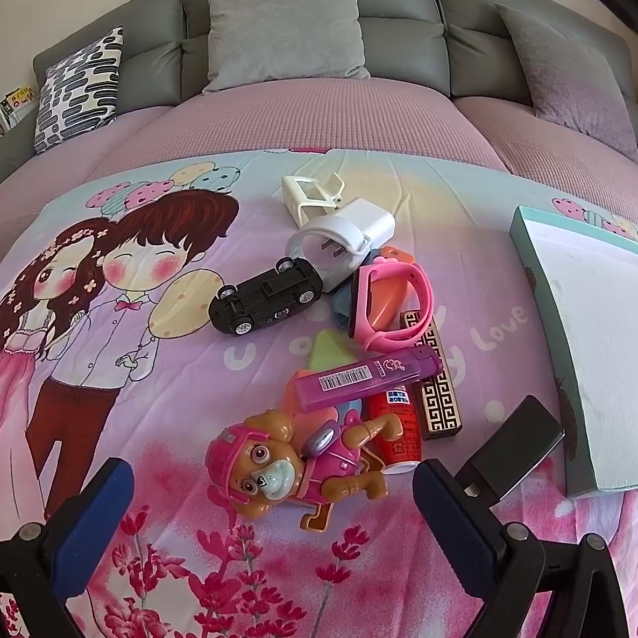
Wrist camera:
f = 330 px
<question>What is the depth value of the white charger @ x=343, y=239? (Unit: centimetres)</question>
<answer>around 18.7cm</answer>
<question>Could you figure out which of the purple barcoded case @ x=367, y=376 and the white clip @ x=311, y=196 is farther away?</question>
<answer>the white clip</answer>
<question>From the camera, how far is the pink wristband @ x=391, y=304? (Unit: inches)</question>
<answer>around 7.6in</answer>
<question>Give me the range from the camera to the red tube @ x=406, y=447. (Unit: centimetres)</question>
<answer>around 15.1cm</answer>
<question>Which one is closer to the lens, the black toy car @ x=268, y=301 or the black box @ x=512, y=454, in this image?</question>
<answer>the black box</answer>
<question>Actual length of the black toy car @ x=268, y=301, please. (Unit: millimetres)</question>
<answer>around 76mm</answer>
